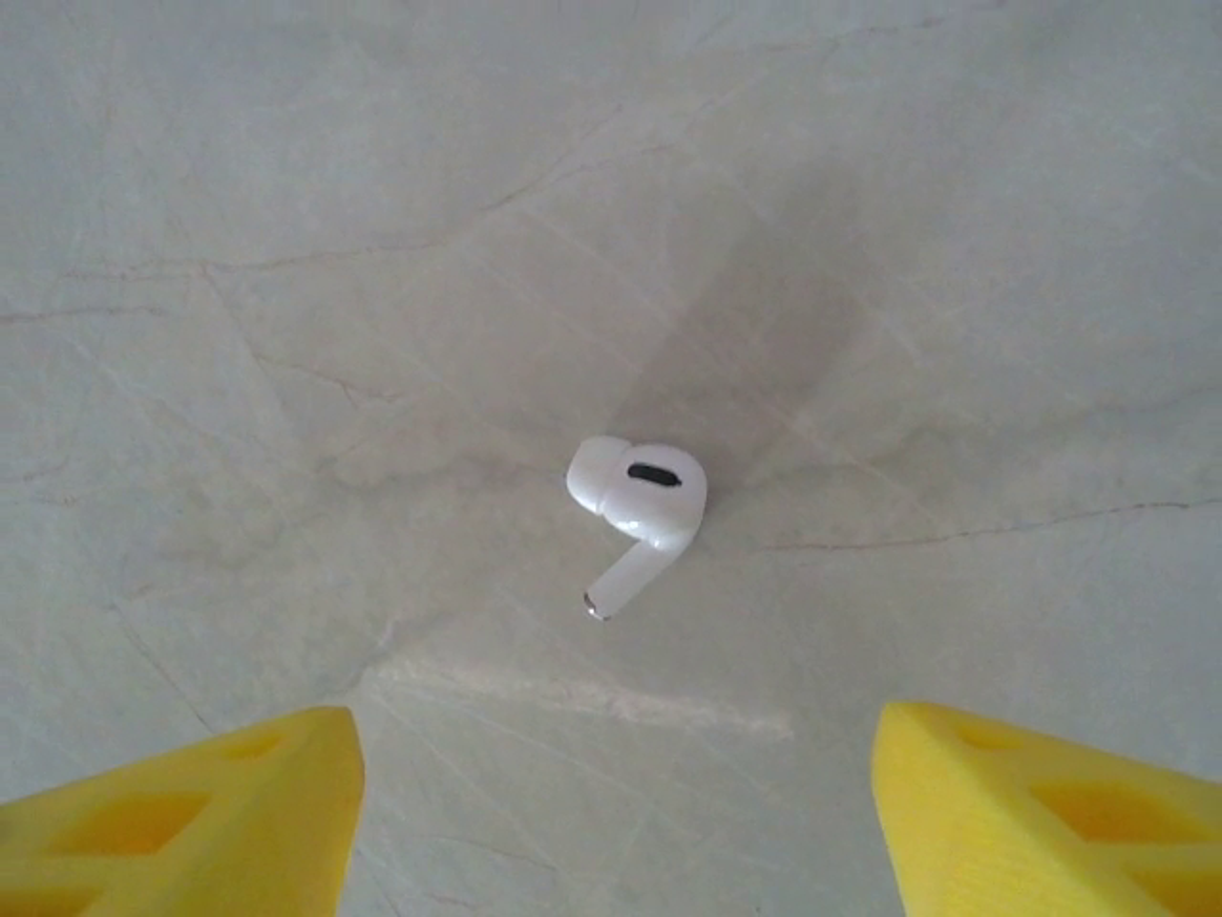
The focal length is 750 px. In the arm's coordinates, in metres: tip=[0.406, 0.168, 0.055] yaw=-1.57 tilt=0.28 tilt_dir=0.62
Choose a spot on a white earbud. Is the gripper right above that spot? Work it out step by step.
White earbud: pixel (640, 495)
Spot straight below the gripper: (651, 606)
Error right in the picture ≈ -0.001 m
Error up in the picture ≈ 0.022 m
Picture right, in the arm's axes = (cos(yaw), sin(yaw)) = (cos(-1.57), sin(-1.57)) = (0.001, -1.000)
Picture up, in the arm's axes = (-sin(yaw), cos(yaw)) = (1.000, 0.001)
Move = error right * picture right + error up * picture up = -0.001 * (0.001, -1.000) + 0.022 * (1.000, 0.001) = (0.022, 0.001) m
Target = tip + move = (0.406, 0.168) + (0.022, 0.001) = (0.428, 0.169) m
Length of the move = sqrt(0.022^2 + 0.001^2) = 0.022 m
Lined up (within 0.02 m)? 0.022 >= 0.02, so no
